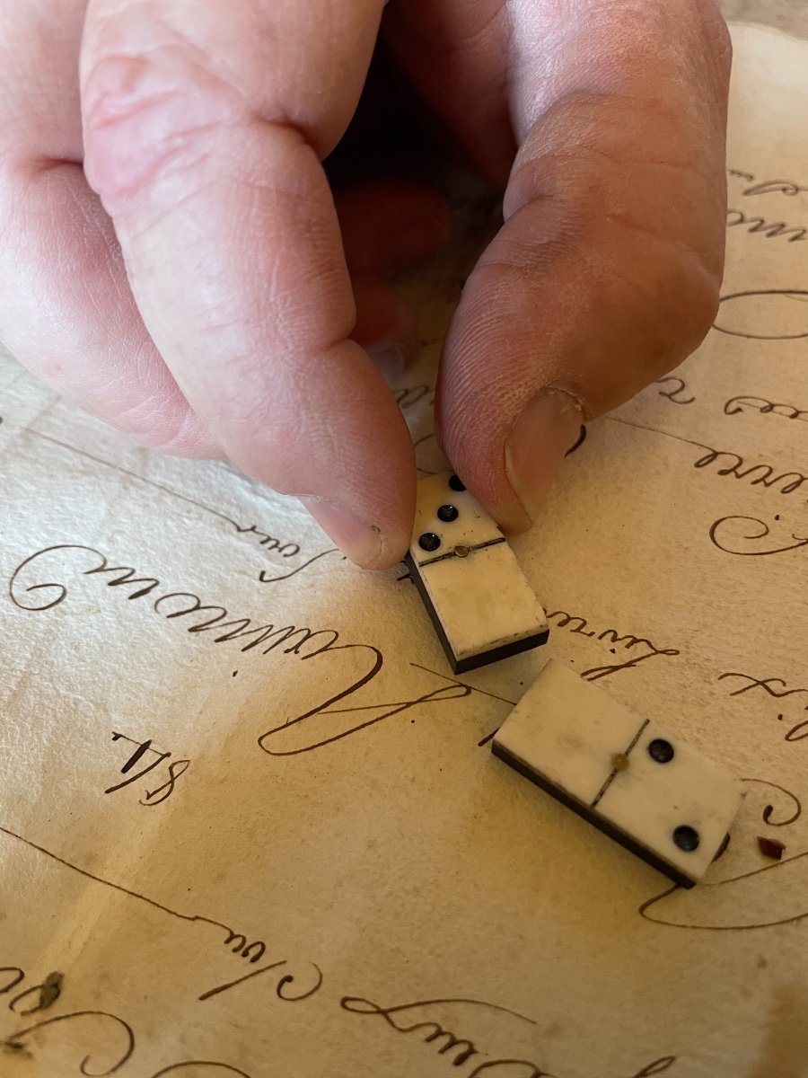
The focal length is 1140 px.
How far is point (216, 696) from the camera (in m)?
0.115
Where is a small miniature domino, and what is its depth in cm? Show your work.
Position in the image: (620, 773)
Opposite edges: (519, 702), (724, 846)
Span in the image = sqrt((724 - 519)^2 + (846 - 702)^2) = 251 px
Real span ≈ 2.3 cm
Depth = focal length * real span / span in the image = 1140 * 2.3 / 251 = 10.4 cm
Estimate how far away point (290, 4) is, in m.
0.096
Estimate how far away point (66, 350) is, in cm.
11.7
